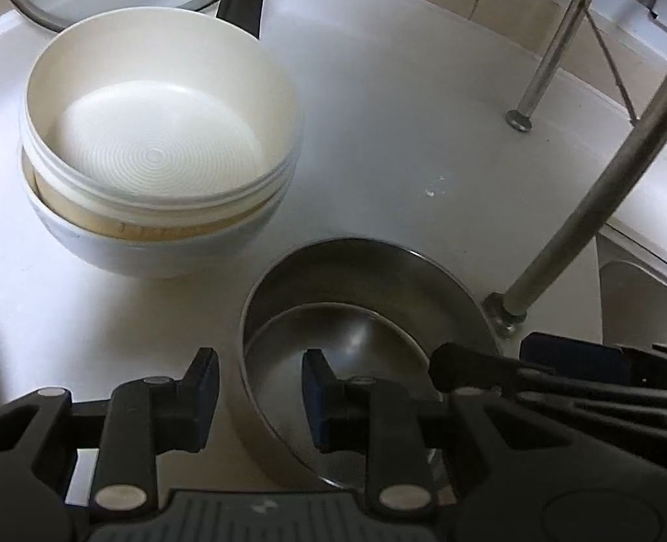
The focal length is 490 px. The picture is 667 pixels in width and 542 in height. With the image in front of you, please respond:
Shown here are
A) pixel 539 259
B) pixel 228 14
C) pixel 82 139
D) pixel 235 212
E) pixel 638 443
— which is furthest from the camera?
pixel 228 14

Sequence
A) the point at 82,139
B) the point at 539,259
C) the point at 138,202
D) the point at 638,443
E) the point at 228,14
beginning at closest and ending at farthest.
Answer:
the point at 638,443 → the point at 138,202 → the point at 82,139 → the point at 539,259 → the point at 228,14

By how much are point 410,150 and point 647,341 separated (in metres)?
0.354

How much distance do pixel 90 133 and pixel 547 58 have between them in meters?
0.384

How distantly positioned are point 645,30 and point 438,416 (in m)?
0.570

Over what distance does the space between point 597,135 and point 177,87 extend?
0.424 m

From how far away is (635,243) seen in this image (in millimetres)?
397

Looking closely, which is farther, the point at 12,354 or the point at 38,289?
the point at 38,289

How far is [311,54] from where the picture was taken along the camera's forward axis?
1.332 feet

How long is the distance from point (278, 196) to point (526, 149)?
310mm

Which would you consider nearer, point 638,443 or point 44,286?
point 638,443

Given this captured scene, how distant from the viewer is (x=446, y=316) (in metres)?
0.217

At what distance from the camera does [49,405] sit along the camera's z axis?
8.0cm

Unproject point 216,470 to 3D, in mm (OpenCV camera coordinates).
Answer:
(-47, 85, 187)

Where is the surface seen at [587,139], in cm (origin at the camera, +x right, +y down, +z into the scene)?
(27.5, -13.2, 44.9)

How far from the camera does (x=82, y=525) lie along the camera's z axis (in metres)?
0.052

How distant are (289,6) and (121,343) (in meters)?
0.399

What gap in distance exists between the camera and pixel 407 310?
224 mm

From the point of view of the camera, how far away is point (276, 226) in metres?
0.275

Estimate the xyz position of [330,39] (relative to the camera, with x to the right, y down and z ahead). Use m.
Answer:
(0.002, -0.226, 0.433)

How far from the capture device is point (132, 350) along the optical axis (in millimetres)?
206

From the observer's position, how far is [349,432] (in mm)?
100

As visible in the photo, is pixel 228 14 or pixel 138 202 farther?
pixel 228 14
